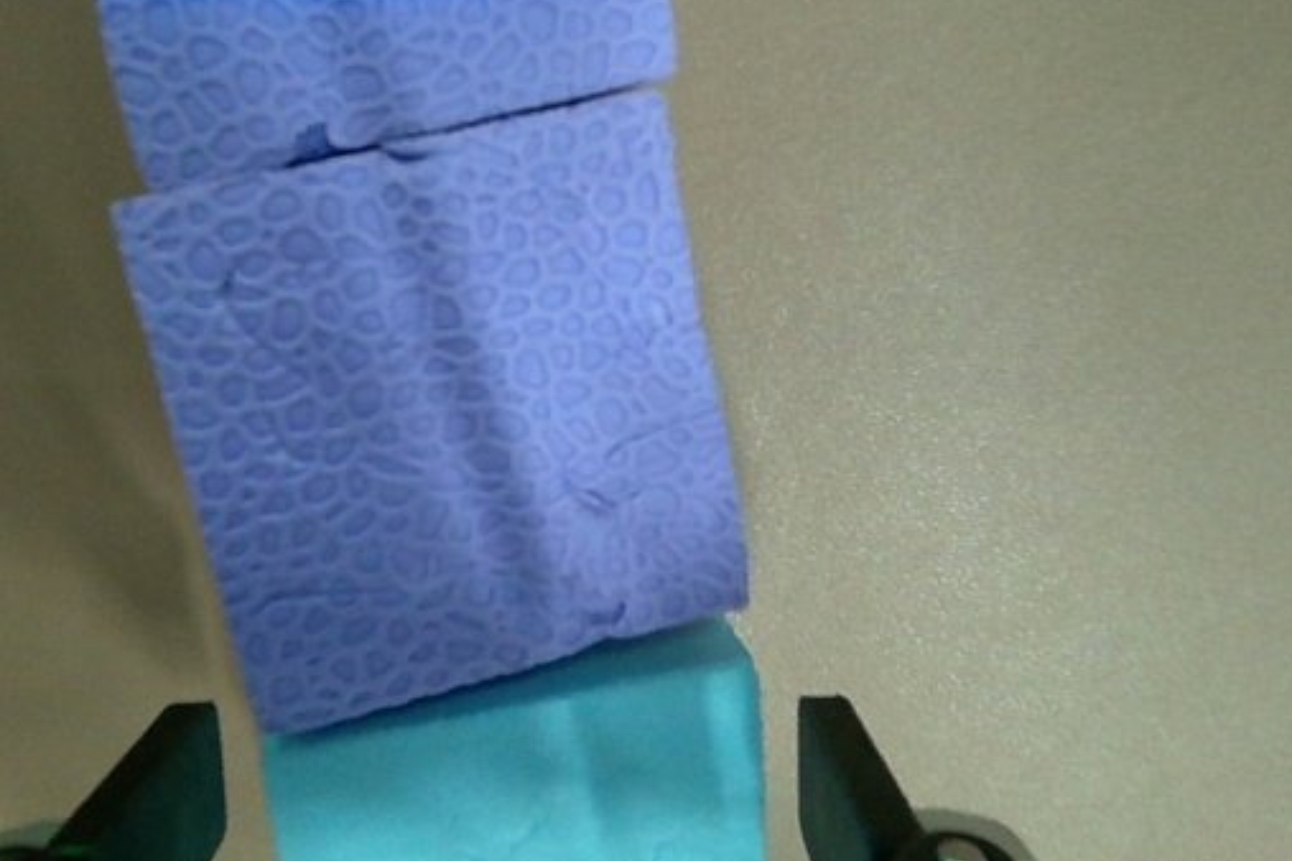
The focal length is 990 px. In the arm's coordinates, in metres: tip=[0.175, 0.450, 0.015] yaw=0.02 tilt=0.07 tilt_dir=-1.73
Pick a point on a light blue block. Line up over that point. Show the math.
Light blue block: pixel (567, 808)
Spot straight below the gripper: (511, 712)
Error right in the image ~ 0.009 m
Error up in the image ~ 0.012 m (measured in the arm's xy plane; from this camera angle, the point appears below the landing spot)
Image right, in the arm's axes = (cos(yaw), sin(yaw)) = (cos(0.02), sin(0.02)) = (1.000, 0.020)
Image up, in the arm's axes = (-sin(yaw), cos(yaw)) = (-0.020, 1.000)
Move = error right * image right + error up * image up = 0.009 * (1.000, 0.020) + 0.012 * (-0.020, 1.000) = (0.009, 0.012) m
Target = tip + move = (0.175, 0.450) + (0.009, 0.012) = (0.184, 0.462) m
Distance to move = sqrt(0.009**2 + 0.012**2) = 0.015 m
Lined up before the move (within 0.02 m)? 0.015 < 0.02, so yes
